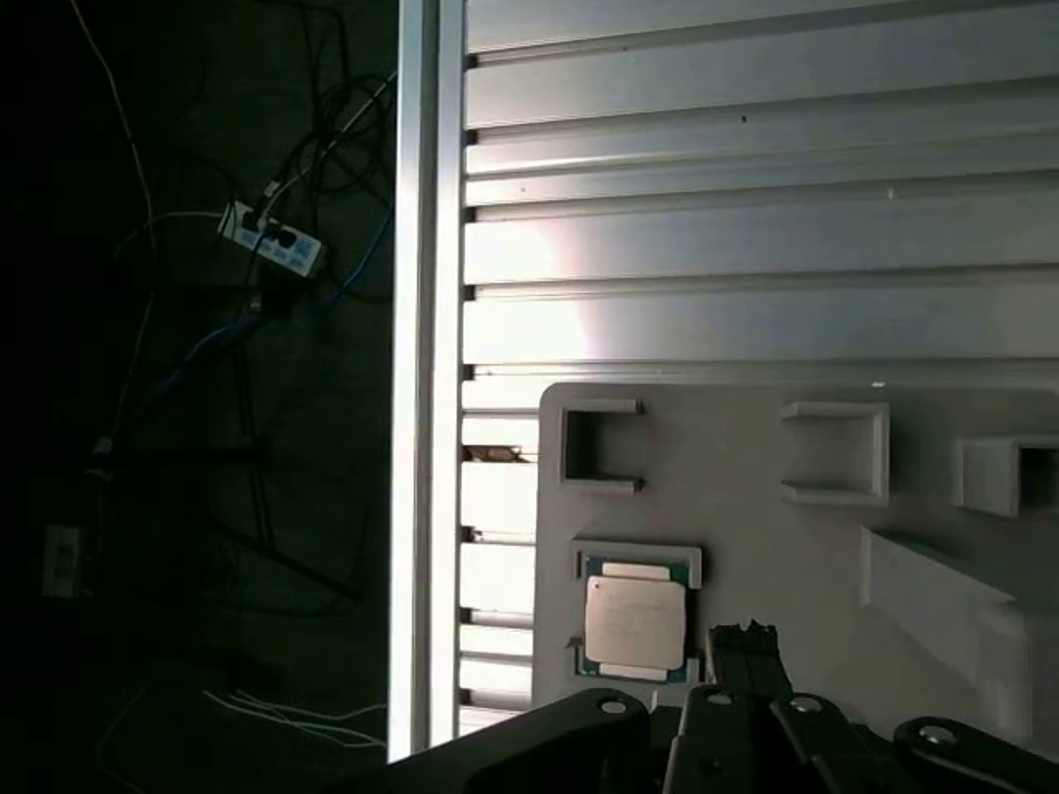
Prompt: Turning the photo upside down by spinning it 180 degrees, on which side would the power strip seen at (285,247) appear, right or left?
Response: right

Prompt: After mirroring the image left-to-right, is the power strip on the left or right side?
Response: right

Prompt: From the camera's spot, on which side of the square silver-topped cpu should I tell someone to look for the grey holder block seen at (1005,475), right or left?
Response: right

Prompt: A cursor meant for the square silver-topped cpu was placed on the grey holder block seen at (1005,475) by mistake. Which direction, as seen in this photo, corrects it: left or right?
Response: left

